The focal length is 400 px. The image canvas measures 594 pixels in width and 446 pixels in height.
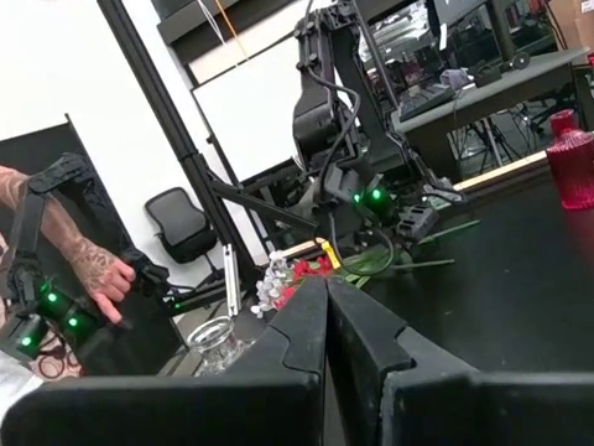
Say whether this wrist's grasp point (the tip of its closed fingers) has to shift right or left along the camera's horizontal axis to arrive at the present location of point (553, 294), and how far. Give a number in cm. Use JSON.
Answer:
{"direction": "right", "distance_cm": 24.6}

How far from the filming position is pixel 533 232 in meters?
0.534

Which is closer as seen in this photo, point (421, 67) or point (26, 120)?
point (26, 120)

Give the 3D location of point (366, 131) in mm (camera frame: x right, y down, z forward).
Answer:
(121, -157, 696)

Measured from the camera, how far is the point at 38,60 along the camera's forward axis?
8.685 feet

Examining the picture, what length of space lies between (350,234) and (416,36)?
10.769ft

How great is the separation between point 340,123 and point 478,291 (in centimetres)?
26.1

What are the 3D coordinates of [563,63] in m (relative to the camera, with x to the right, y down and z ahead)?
(0.638, -0.381, 0.960)

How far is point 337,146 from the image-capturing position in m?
0.503

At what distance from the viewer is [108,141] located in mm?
2942

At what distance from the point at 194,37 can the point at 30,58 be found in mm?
1330

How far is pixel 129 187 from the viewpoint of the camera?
3108 mm

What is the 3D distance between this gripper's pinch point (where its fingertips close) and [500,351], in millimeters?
317

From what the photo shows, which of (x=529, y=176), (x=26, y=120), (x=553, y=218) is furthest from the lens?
(x=26, y=120)

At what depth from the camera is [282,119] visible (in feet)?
11.192

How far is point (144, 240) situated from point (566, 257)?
312.2 cm

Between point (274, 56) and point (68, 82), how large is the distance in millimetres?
1573

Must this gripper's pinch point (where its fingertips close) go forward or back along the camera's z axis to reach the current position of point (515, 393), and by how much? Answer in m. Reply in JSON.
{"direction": "back", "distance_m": 0.074}

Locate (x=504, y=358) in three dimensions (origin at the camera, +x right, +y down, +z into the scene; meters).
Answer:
(0.180, 0.118, 0.349)

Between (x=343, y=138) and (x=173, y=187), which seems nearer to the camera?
(x=343, y=138)

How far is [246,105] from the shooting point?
3.427 meters

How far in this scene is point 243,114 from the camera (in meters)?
3.439

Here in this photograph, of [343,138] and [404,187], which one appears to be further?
[404,187]

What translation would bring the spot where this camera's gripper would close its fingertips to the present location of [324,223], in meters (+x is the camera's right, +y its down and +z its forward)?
(0.029, -0.018, 0.443)

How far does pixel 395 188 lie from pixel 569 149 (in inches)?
11.08

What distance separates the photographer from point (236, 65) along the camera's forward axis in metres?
3.435

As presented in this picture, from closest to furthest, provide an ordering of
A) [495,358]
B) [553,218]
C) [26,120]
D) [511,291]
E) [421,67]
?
[495,358]
[511,291]
[553,218]
[26,120]
[421,67]
